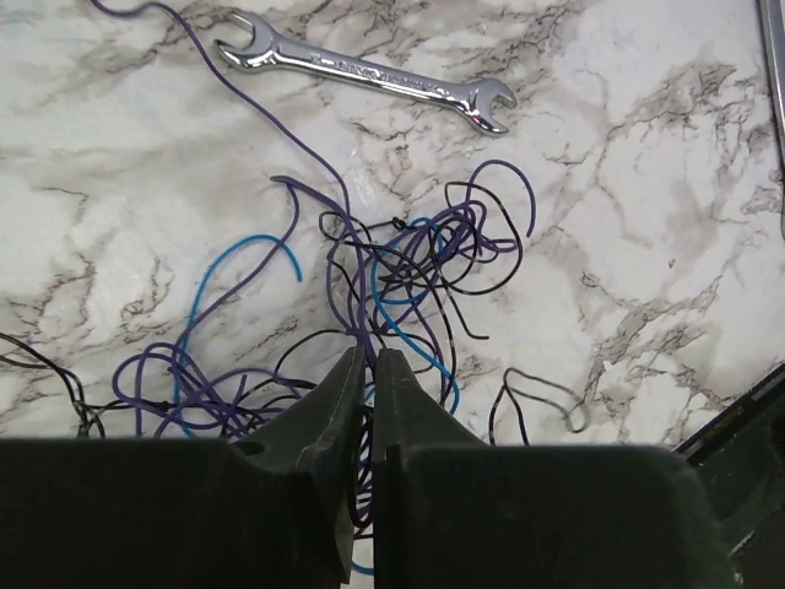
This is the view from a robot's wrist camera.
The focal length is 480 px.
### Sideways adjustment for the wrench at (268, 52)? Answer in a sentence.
To be in line with the wrench at (268, 52), the fingertips should slide 50 mm to the left.

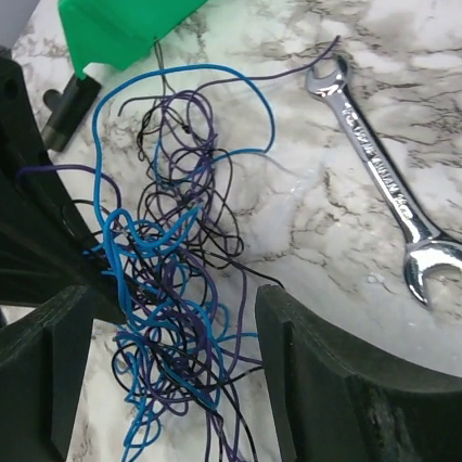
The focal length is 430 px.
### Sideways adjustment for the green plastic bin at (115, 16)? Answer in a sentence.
To be in line with the green plastic bin at (115, 16), the fingertips should slide 50 mm to the left.

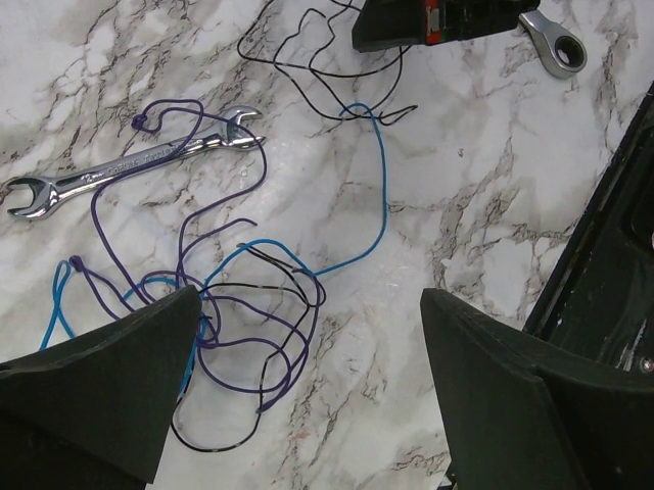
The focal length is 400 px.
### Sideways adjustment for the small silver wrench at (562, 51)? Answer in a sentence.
To be in line with the small silver wrench at (562, 51), the fingertips should slide 199 mm to the right.

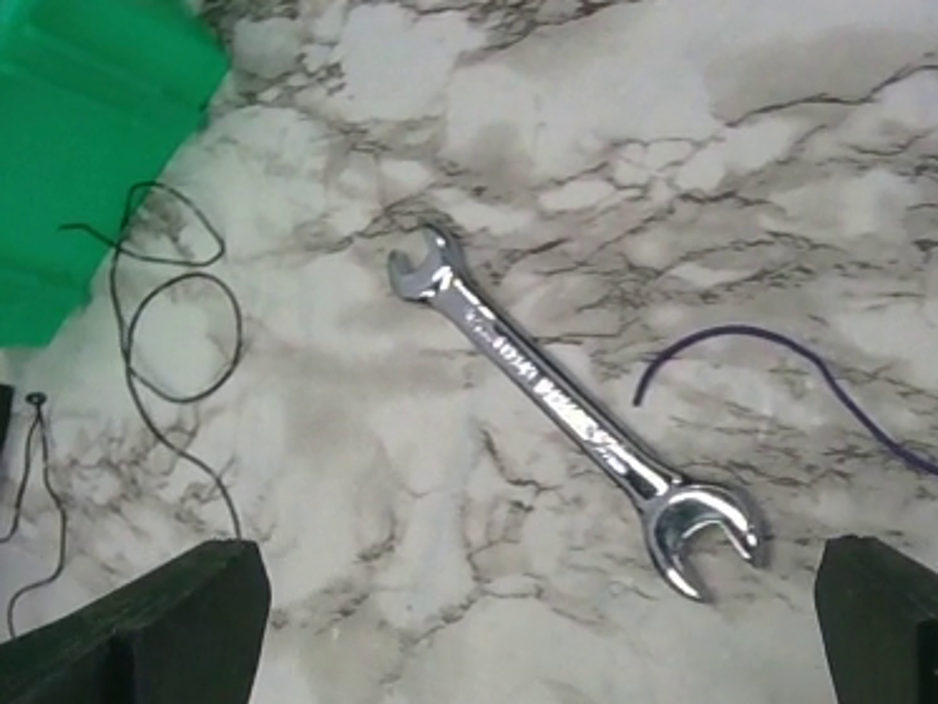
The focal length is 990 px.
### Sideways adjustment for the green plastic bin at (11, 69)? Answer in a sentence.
To be in line with the green plastic bin at (11, 69), the fingertips should slide 173 mm to the left.

